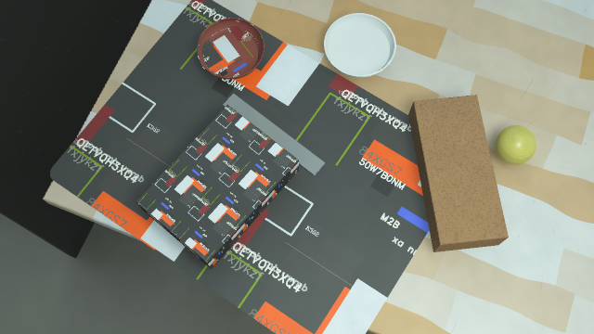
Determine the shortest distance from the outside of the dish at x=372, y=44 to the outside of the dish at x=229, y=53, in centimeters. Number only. 9.1
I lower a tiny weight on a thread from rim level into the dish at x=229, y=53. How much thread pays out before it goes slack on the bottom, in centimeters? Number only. 1.9
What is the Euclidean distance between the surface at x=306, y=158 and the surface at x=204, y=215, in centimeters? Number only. 17.4
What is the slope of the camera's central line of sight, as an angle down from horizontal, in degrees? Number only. 71
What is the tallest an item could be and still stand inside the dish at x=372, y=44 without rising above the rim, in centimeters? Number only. 1.3
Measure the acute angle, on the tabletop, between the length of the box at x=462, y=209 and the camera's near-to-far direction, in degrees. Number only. 5
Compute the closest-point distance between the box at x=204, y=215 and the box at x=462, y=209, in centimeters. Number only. 17.2
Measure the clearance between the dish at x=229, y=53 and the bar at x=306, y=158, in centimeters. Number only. 2.1
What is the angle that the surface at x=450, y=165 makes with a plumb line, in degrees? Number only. 90
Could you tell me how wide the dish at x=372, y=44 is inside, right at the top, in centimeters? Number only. 10.5
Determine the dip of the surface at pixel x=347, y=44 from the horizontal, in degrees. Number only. 0
